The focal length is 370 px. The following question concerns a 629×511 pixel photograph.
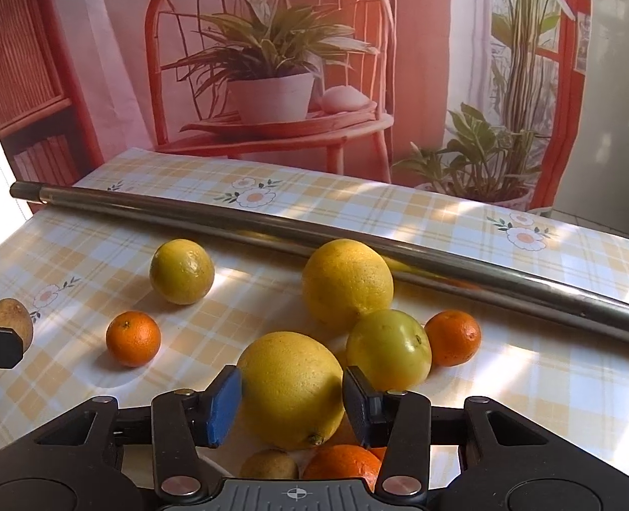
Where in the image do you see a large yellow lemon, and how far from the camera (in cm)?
(292, 389), 13.0 cm

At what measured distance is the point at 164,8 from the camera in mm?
456

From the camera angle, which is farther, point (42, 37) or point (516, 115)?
point (516, 115)

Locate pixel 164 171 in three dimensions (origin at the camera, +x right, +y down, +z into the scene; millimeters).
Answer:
(-197, -115, 462)

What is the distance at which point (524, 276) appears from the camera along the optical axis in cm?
22.7

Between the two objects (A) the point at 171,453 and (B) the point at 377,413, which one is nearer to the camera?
(A) the point at 171,453

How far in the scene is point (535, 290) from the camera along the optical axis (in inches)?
8.69

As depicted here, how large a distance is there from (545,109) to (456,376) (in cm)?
74.1

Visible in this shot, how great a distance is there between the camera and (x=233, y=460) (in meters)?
0.174

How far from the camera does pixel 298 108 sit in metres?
0.608

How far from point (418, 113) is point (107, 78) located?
55.9 cm

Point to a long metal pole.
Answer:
(360, 238)

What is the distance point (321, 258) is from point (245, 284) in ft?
0.268

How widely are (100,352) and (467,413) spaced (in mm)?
249

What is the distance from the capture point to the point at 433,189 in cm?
77.9

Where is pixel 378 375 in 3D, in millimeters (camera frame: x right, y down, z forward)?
(33, 60, 180)

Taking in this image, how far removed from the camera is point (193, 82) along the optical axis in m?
0.551

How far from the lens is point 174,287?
0.245 m

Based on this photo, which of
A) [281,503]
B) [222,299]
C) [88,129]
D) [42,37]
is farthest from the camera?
[88,129]
